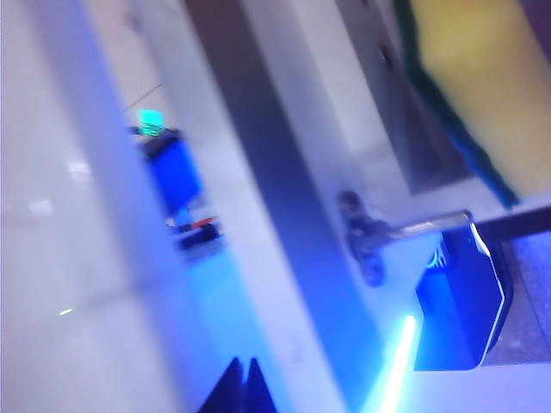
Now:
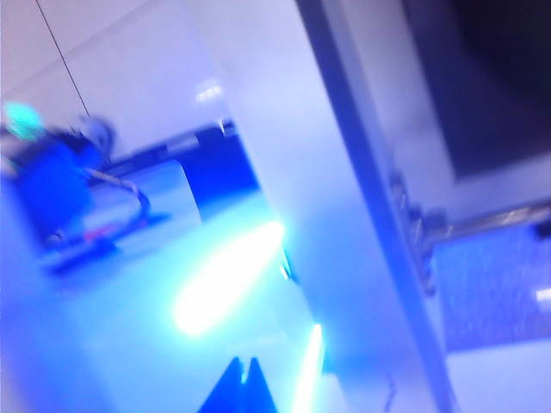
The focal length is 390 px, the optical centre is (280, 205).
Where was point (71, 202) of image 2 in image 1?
[185, 186]
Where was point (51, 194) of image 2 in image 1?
[170, 179]
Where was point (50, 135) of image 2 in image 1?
[170, 130]
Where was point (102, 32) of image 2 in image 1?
hidden
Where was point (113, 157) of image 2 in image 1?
hidden
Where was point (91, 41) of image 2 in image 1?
hidden
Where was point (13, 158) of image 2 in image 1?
[143, 149]
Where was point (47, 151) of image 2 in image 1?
[168, 143]
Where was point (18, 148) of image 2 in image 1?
[146, 141]
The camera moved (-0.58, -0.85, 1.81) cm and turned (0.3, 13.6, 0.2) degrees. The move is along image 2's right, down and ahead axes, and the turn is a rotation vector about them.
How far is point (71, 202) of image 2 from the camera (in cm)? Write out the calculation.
Match in image 1: (185, 186)
Lens distortion: small
Without the rotation = (185, 186) rotated by (-0.3, -13.6, -0.2) degrees = (79, 187)
Disparity in y = 187 − 202 = -15 px
Pixels from centre = 187 − 205 = -18 px
Depth = (focal length × move down − pixels from centre × move ahead) / disparity = (390 × (-0.85) − (-18) × 1.81) / (-15) = (-331.5 − (-32.58)) / (-15) = -298.92 / (-15) = 19.9 cm
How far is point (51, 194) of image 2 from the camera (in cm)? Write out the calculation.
Match in image 1: (170, 179)
Lens distortion: small
Without the rotation = (170, 179) rotated by (-0.3, -13.6, -0.2) degrees = (61, 179)
Disparity in y = 179 − 194 = -15 px
Pixels from centre = 179 − 205 = -26 px
Depth = (focal length × move down − pixels from centre × move ahead) / disparity = (390 × (-0.85) − (-26) × 1.81) / (-15) = (-331.5 − (-47.06)) / (-15) = -284.44 / (-15) = 19.0 cm
